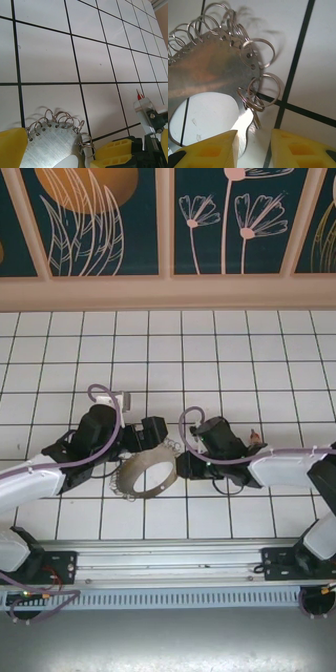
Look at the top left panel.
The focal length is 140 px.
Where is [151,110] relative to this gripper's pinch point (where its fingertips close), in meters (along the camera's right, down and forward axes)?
(0.073, -0.003, 0.066)

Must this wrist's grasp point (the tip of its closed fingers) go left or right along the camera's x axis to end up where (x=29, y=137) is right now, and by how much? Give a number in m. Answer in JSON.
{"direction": "left", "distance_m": 0.074}

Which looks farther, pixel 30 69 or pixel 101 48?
pixel 101 48

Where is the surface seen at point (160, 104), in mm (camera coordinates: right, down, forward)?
(232, 61, 404)

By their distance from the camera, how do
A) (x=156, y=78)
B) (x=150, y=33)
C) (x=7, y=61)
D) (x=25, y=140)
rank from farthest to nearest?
1. (x=150, y=33)
2. (x=156, y=78)
3. (x=7, y=61)
4. (x=25, y=140)

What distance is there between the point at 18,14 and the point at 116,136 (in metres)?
0.268

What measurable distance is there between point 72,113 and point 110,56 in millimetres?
174

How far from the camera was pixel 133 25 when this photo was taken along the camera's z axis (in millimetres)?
450

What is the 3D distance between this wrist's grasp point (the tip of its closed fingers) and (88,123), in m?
0.144

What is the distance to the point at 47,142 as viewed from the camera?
0.613 feet

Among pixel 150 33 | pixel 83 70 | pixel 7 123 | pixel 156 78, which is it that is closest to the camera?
pixel 7 123

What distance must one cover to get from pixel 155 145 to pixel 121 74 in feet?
0.584

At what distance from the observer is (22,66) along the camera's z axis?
200 mm

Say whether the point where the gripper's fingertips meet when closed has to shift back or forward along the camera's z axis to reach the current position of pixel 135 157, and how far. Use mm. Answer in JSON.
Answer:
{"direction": "forward", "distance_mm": 73}

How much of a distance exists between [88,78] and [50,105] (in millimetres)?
92

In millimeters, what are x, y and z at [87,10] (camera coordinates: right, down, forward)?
(9, -173, 327)

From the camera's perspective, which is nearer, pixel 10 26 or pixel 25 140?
pixel 25 140

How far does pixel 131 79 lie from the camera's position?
0.349 meters

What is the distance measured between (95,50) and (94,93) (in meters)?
0.100

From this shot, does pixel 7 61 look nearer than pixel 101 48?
Yes

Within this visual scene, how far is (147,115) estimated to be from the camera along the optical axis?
0.160 m

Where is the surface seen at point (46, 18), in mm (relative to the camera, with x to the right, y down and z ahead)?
(-66, -118, 250)

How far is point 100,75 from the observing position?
286 millimetres

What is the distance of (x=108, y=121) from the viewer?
0.860 ft

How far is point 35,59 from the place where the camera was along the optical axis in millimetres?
214

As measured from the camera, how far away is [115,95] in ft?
0.970

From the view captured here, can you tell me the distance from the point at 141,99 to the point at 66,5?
9.45 inches
